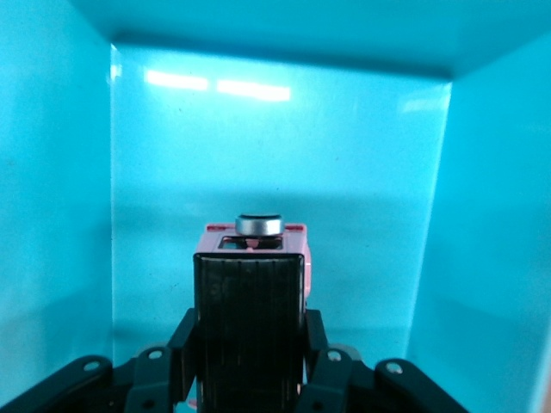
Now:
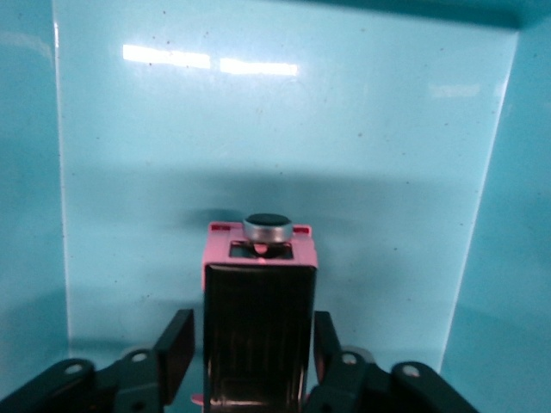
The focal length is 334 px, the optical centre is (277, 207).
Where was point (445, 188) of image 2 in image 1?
[404, 199]
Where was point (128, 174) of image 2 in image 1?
[161, 191]
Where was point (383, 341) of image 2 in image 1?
[361, 321]
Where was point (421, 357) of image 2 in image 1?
[392, 338]
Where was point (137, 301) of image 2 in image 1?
[165, 291]
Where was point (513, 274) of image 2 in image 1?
[453, 262]
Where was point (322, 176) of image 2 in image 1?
[309, 191]
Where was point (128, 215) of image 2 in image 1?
[160, 222]
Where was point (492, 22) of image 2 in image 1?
[431, 76]
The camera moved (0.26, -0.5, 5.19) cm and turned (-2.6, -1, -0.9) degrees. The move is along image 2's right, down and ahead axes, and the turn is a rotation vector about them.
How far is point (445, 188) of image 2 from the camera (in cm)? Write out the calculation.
Match in image 1: (404, 199)
Lens distortion: small
Corrected for the turn = (404, 199) rotated by (2.6, 1, 0.9) degrees = (411, 186)
Parallax in x = 411 − 445 = -34 px
Pixels from centre = 411 − 277 = 134 px
Depth = (focal length × move right − pixels from centre × move ahead) ÷ parallax = (334 × 0.26 − 134 × 5.19) ÷ (-34) = (86.84 − 695.46) ÷ (-34) = -608.62 ÷ (-34) = 17.9 cm
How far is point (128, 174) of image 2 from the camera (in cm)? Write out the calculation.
Match in image 1: (161, 191)
Lens distortion: small
Corrected for the turn = (161, 191) rotated by (2.6, 1, 0.9) degrees = (168, 174)
Parallax in x = 168 − 128 = 40 px
Pixels from centre = 168 − 277 = -109 px
Depth = (focal length × move right − pixels from centre × move ahead) ÷ parallax = (334 × 0.26 − (-109) × 5.19) ÷ 40 = (86.84 − (-565.71)) ÷ 40 = 652.55 ÷ 40 = 16.3 cm
